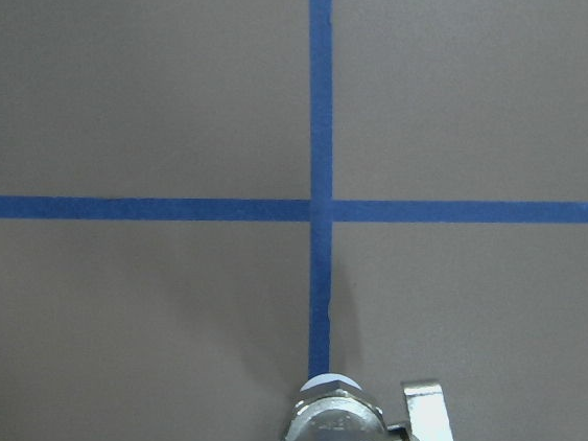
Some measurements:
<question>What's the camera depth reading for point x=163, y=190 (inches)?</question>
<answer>Roughly 9.3 in</answer>
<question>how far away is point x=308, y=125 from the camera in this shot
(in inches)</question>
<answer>Roughly 9.0 in</answer>
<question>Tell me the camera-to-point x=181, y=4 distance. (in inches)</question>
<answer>Roughly 9.0 in</answer>
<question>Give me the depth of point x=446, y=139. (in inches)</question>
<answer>Roughly 8.9 in</answer>
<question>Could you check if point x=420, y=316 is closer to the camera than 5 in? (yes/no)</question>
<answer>No</answer>
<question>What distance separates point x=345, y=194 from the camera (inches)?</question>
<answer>Roughly 9.1 in</answer>
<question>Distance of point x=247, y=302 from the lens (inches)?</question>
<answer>Roughly 9.3 in</answer>
